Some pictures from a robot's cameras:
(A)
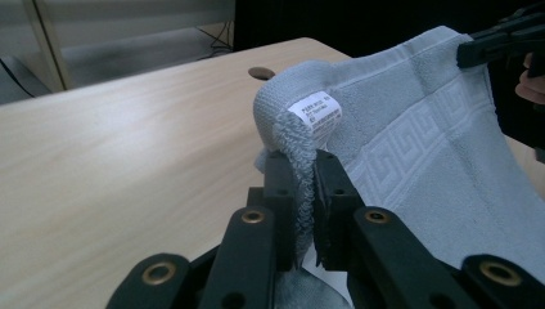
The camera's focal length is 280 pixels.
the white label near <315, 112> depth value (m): 0.120
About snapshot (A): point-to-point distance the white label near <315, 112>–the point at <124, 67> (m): 1.817
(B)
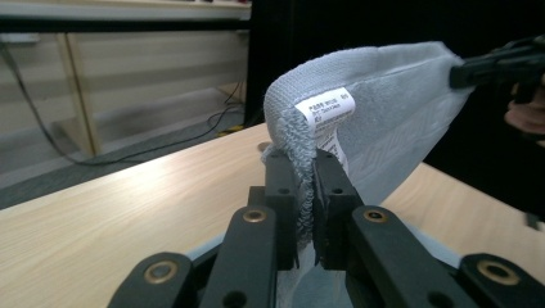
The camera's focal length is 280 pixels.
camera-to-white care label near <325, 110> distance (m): 0.118
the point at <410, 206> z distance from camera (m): 0.478
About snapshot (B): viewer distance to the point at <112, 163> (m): 1.439
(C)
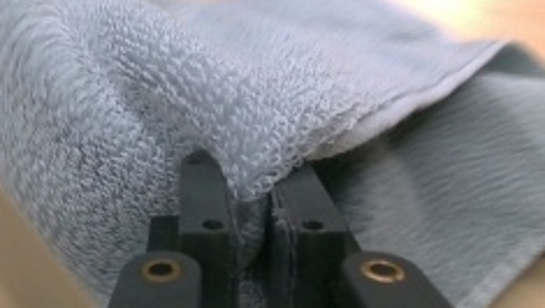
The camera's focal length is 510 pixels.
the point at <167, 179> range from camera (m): 0.108
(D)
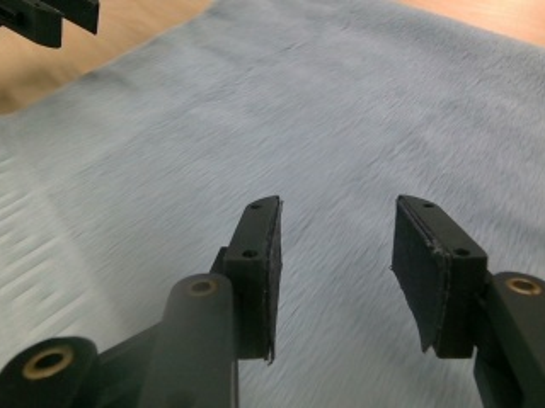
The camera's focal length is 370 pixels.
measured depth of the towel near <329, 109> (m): 0.237
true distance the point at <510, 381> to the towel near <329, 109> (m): 0.200
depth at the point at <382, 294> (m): 0.153
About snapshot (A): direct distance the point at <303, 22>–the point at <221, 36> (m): 0.954
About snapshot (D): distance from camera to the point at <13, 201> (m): 0.250
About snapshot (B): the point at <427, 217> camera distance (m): 0.460
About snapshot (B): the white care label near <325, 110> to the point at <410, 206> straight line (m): 0.433
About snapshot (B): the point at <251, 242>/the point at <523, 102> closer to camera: point at <251, 242>
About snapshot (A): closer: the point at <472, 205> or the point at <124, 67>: point at <472, 205>
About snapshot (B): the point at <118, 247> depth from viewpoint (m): 0.330
